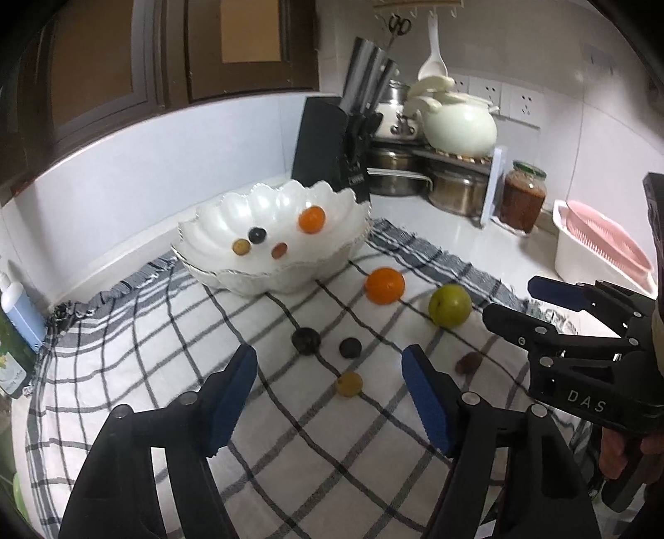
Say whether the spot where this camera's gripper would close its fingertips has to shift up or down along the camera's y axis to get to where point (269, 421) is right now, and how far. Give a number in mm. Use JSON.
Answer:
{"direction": "down", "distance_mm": 84}

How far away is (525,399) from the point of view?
17.8cm

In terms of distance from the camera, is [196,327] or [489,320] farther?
[196,327]

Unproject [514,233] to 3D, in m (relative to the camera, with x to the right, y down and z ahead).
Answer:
(0.396, -0.104, 0.433)

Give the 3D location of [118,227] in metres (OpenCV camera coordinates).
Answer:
(-0.364, -0.095, 0.323)

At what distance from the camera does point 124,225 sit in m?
0.332

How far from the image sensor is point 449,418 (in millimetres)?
65

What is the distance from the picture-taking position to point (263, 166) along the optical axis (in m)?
0.499

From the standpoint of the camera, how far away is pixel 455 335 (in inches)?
9.96

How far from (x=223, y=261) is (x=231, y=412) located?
0.314 meters

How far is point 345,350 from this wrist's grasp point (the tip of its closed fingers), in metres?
0.112

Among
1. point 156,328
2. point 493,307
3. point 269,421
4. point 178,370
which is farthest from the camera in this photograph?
point 156,328

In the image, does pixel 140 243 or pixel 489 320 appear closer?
pixel 489 320

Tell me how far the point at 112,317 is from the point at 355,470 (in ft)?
1.259

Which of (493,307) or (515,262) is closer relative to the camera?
(493,307)

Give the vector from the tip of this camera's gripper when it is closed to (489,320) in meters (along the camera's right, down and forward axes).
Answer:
(0.102, -0.010, 0.007)

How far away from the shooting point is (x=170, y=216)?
39.7 cm

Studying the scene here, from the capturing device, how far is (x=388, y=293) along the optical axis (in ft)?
0.922

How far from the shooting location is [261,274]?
248 millimetres

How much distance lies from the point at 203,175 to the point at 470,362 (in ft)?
1.663

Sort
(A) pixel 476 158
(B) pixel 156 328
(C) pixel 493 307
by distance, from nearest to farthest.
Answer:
1. (C) pixel 493 307
2. (B) pixel 156 328
3. (A) pixel 476 158

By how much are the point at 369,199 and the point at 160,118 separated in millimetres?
432

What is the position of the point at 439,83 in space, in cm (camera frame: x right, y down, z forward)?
(19.6, -35.3, 31.8)

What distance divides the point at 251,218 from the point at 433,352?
1.203 ft

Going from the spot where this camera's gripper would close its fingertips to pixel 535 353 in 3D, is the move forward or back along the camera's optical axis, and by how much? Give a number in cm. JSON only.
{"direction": "back", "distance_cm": 3.6}

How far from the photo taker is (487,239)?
419 millimetres

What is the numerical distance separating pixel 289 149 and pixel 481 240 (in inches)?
17.84
